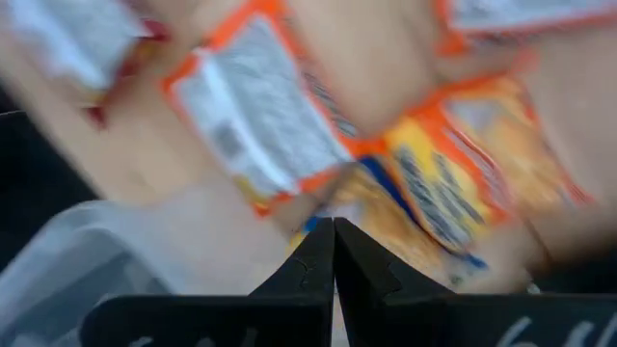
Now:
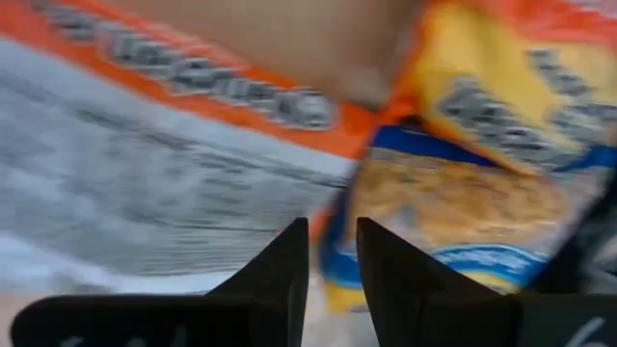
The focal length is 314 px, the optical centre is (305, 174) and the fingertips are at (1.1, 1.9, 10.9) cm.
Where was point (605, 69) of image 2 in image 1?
[468, 183]
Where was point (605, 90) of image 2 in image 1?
[467, 193]
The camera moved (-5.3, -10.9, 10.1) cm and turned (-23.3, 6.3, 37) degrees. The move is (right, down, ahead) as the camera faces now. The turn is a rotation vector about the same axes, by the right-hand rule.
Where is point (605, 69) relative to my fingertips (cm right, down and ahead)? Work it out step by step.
In image 1: (468, 183)
Lens distortion: small
With the camera's turn undone = (468, 183) rotated by (23.3, -6.3, -37) degrees = (375, -41)
Parallax in x = 375 - 605 = -230 px
Pixels from centre = 375 - 305 = 70 px
Depth = (focal length * move right - pixels from centre * move ahead) / parallax = (314 * (-5.3) - 70 * 10.1) / (-230) = (-1664.2 - 707) / (-230) = -2371.2 / (-230) = 10.3 cm
Right of the camera = (x - centre x) * depth / focal length = (605 - 305) * 10.3 / 314 = 9.8 cm
Down from the camera = (y - centre y) * depth / focal length = (69 - 174) * 10.3 / 314 = -3.4 cm
From the fingertips = (right, down, depth) - fingertips = (9.8, -3.4, 10.3) - (1.1, 1.9, 10.9) = (8.7, -5.3, -0.6) cm
Between the fingers? no
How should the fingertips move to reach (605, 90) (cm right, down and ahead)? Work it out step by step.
In image 1: (467, 193)
Lens distortion: small
With the camera's turn undone = (467, 193) rotated by (23.3, -6.3, -37) degrees = (380, -30)
Parallax in x = 380 - 605 = -225 px
Pixels from centre = 380 - 305 = 75 px
Depth = (focal length * move right - pixels from centre * move ahead) / parallax = (314 * (-5.3) - 75 * 10.1) / (-225) = (-1664.2 - 757.5) / (-225) = -2421.7 / (-225) = 10.8 cm
Right of the camera = (x - centre x) * depth / focal length = (605 - 305) * 10.8 / 314 = 10.3 cm
Down from the camera = (y - centre y) * depth / focal length = (90 - 174) * 10.8 / 314 = -2.9 cm
From the fingertips = (right, down, depth) - fingertips = (10.3, -2.9, 10.8) - (1.1, 1.9, 10.9) = (9.2, -4.8, -0.1) cm
Between the fingers? no
